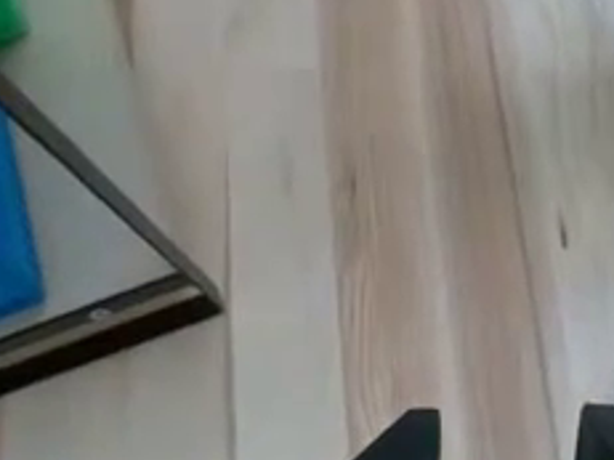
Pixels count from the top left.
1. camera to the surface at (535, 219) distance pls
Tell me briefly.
33.8 centimetres from the camera.
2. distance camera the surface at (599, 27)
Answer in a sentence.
The camera is 36.5 centimetres from the surface at (599, 27).
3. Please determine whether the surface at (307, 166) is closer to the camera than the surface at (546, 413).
no
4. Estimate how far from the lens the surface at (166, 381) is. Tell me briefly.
About 34.7 centimetres.
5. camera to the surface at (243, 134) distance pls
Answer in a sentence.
It's about 38.3 centimetres away.
